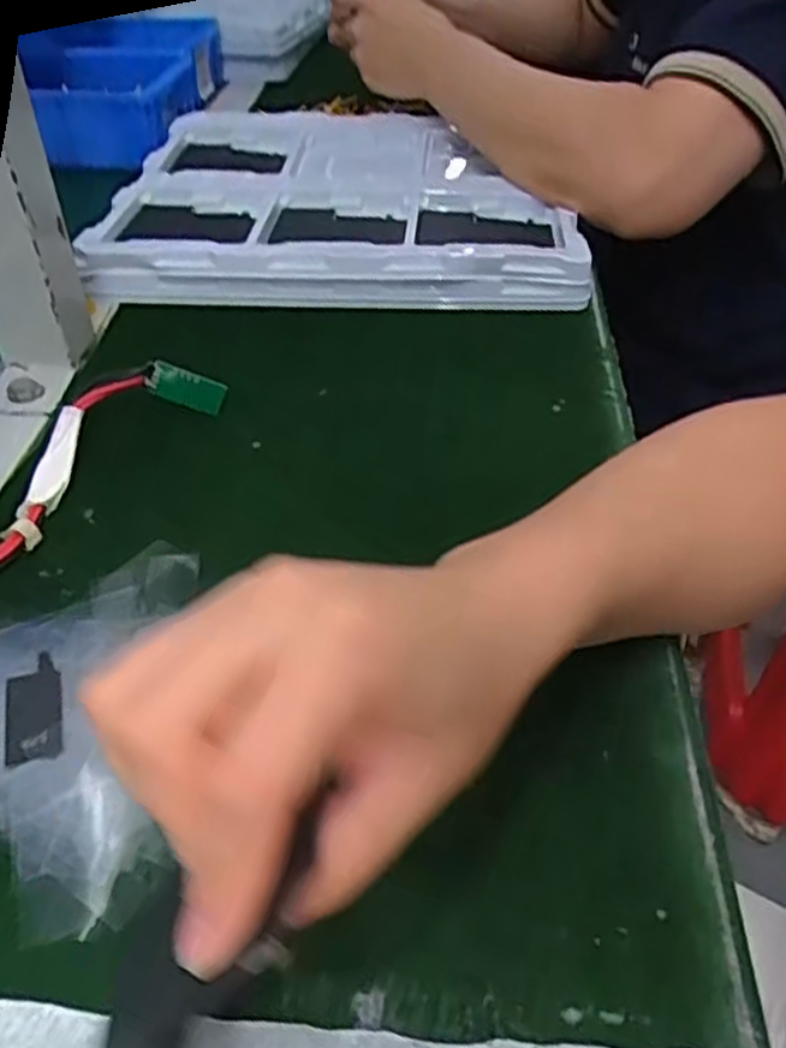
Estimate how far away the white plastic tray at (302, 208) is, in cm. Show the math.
Edge pixels: (74, 241), (591, 251)
Real size ~ 37.2 cm
Size in pixels = sqrt((591 - 74)**2 + (251 - 241)**2) = 517 px
Focal length ~ 840 px
Distance = focal length * real size / size in pixels = 840 * 37.2 / 517 = 60.4 cm
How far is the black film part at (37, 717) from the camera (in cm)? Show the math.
Edge pixels: (41, 652), (40, 759)
Real size ~ 3.8 cm
Size in pixels = sqrt((41 - 40)**2 + (759 - 652)**2) = 107 px
Distance = focal length * real size / size in pixels = 840 * 3.8 / 107 = 29.8 cm
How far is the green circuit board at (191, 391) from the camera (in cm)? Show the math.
Edge pixels: (145, 376), (223, 405)
Real size ~ 4.2 cm
Size in pixels = sqrt((223 - 145)**2 + (405 - 376)**2) = 83 px
Distance = focal length * real size / size in pixels = 840 * 4.2 / 83 = 42.5 cm
